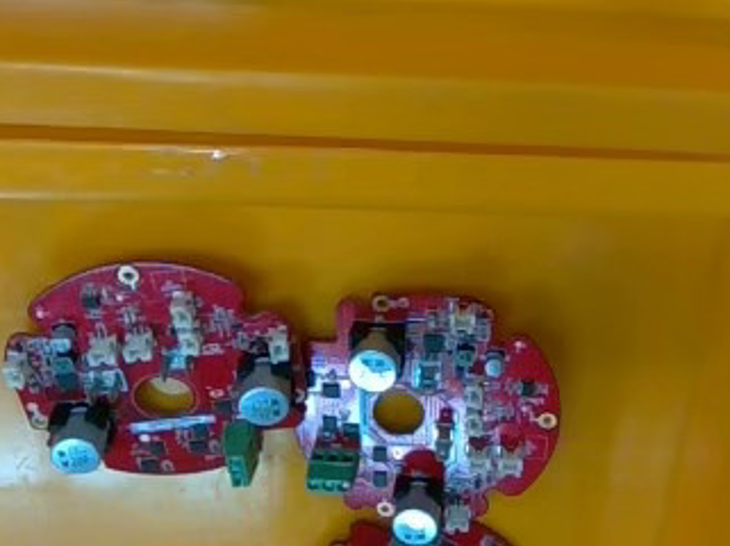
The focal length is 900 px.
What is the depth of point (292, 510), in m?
0.323
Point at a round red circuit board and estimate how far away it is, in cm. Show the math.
Pixel: (483, 412)
Edge pixels: (309, 378), (556, 439)
Size in pixels = sqrt((556 - 309)^2 + (439 - 378)^2) = 254 px
Physical size ≈ 8.5 cm
Depth = focal length * physical size / size in pixels = 900 * 8.5 / 254 = 30.1 cm
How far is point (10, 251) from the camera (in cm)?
27.5
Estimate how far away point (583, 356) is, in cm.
30.5
